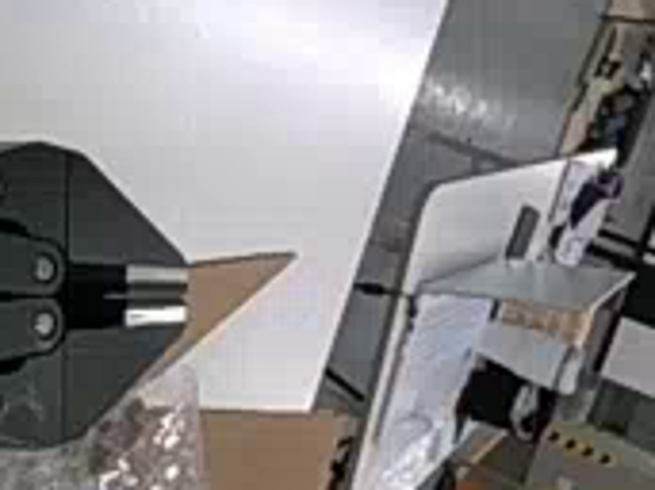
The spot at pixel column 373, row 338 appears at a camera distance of two hundred ninety-four centimetres.
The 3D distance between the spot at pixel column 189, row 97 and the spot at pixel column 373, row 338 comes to two hundred fifty-five centimetres.
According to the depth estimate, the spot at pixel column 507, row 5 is three hundred eighteen centimetres from the camera.
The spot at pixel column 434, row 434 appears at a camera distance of one hundred thirty-nine centimetres.
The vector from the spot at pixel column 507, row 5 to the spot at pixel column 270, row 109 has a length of two hundred ninety-two centimetres.
